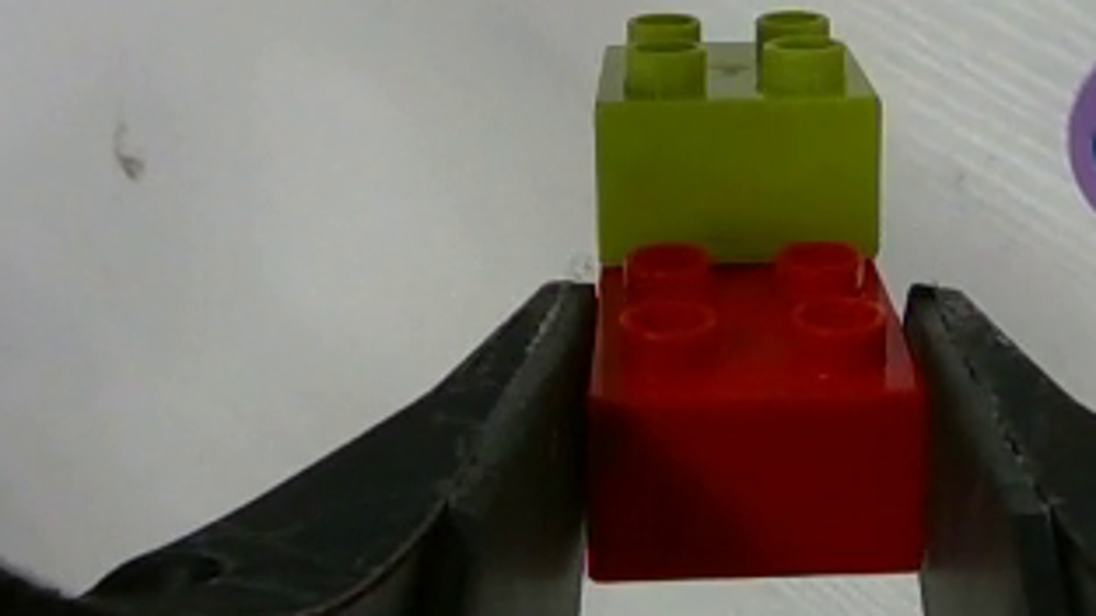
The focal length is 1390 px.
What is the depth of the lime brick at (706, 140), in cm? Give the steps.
Real size ≈ 3.1 cm
Opposite edges: (597, 140), (880, 140)
Size in the image = 880 − 597 = 283 px
Depth = focal length × real size ÷ size in the image = 1390 × 3.1 ÷ 283 = 15.2 cm
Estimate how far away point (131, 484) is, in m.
0.395
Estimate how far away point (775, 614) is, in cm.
30.5
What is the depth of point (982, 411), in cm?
10.4
